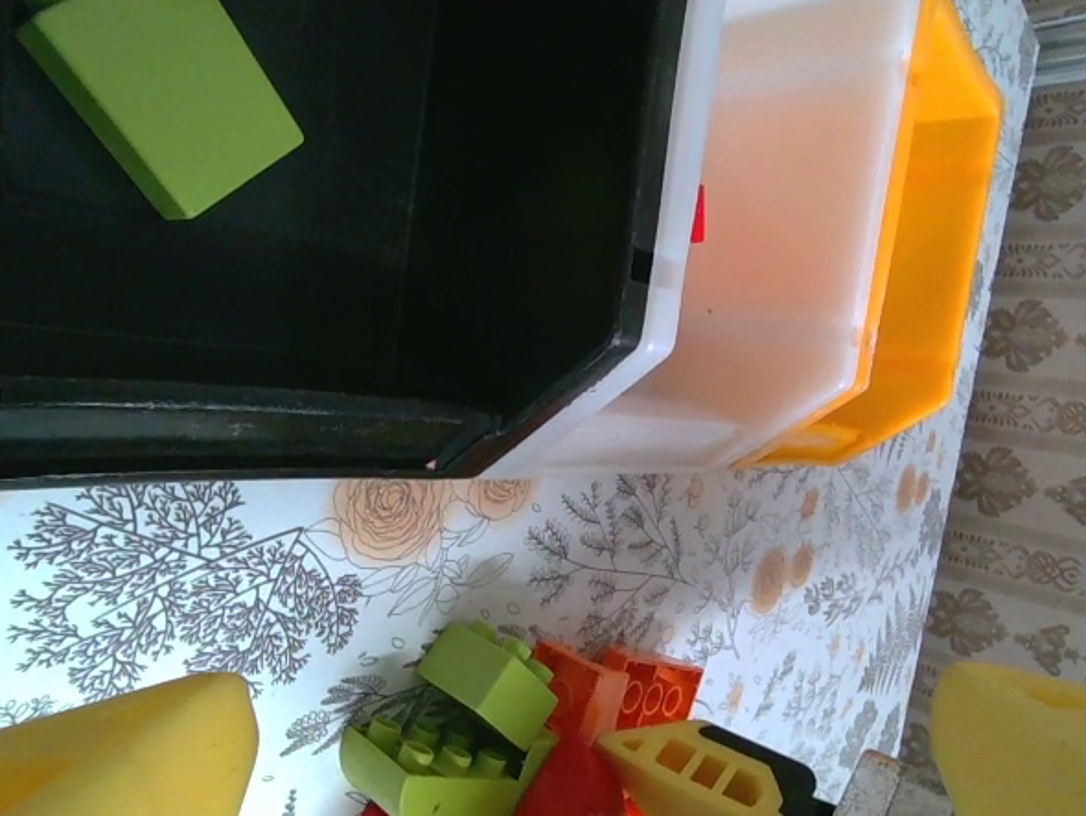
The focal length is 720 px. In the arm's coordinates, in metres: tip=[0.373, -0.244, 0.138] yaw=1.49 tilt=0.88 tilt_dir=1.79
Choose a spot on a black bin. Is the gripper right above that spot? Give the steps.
Black bin: at (350, 433)
Where the gripper would land: (214, 514)
Offset right in the picture ≈ 0.014 m
Offset up in the picture ≈ 0.022 m
Picture right, in the arm's axes = (cos(yaw), sin(yaw)) = (cos(1.49), sin(1.49)) = (0.081, 0.997)
Picture up, in the arm's axes = (-sin(yaw), cos(yaw)) = (-0.997, 0.081)
Move = offset right · picture right + offset up · picture up = 0.014 · (0.081, 0.997) + 0.022 · (-0.997, 0.081) = (-0.021, 0.016) m
Goal = tip + move = (0.373, -0.244) + (-0.021, 0.016) = (0.352, -0.228) m
Length of the move = √((-0.021)² + 0.016²) = 0.026 m
Lined up (within 0.02 m)? 0.026 ≥ 0.02, so no
